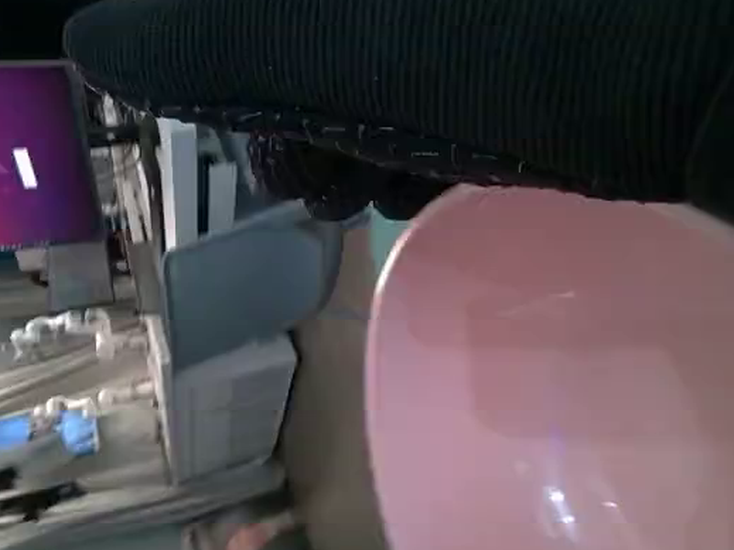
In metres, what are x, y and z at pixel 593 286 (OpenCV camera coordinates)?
(0.077, 0.004, 0.199)

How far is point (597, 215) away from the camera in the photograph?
0.580 ft

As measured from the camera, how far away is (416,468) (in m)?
0.238

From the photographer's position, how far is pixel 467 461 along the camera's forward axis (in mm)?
241

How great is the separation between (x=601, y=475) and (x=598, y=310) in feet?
0.228

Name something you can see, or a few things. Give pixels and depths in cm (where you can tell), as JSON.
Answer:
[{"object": "bowl", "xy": [594, 402], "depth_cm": 22.3}, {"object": "glove", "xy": [480, 47]}]

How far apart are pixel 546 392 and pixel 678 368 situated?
0.173ft

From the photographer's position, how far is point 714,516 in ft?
0.633

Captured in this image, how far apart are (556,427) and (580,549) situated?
0.046m

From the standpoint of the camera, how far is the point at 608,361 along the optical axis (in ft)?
0.698

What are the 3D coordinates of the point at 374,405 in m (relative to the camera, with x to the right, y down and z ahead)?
(0.003, 0.053, 0.233)

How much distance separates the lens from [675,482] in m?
0.204

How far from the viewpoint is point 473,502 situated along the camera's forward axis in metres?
0.238

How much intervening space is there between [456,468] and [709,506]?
0.089 m

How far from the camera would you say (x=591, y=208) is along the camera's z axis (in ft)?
0.578
